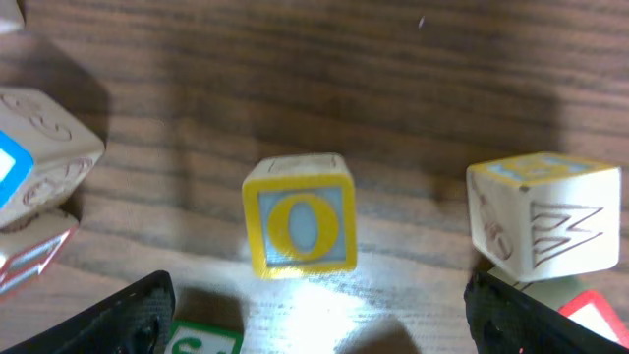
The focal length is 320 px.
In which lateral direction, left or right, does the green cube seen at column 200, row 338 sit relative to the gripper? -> Easy: left.
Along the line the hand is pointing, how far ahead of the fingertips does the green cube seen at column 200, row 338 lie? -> The green cube seen at column 200, row 338 is 1.3 cm ahead.
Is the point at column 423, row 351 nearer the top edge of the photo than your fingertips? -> No.
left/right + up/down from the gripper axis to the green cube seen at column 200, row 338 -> You'd move 4.4 cm left and 3.9 cm down.
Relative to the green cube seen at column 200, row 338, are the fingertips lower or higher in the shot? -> The fingertips are higher in the shot.
